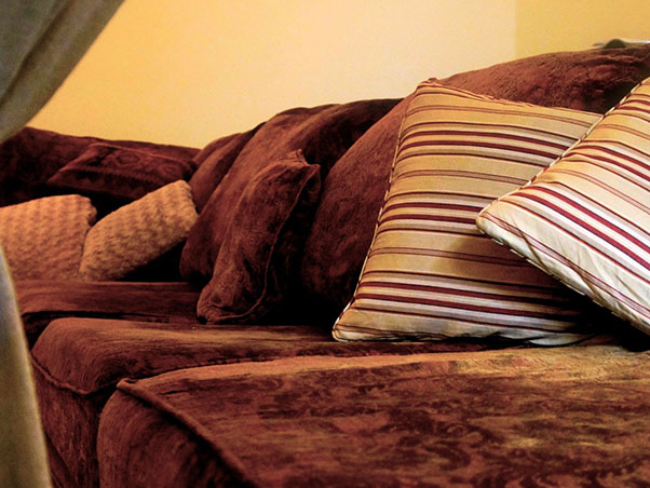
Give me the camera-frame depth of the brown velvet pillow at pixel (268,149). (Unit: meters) 3.02
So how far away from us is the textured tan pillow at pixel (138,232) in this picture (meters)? 3.32
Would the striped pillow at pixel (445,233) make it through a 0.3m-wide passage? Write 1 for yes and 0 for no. 0
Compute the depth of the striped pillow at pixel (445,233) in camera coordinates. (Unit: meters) 2.12
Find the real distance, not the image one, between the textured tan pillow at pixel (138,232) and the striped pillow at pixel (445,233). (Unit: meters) 1.35
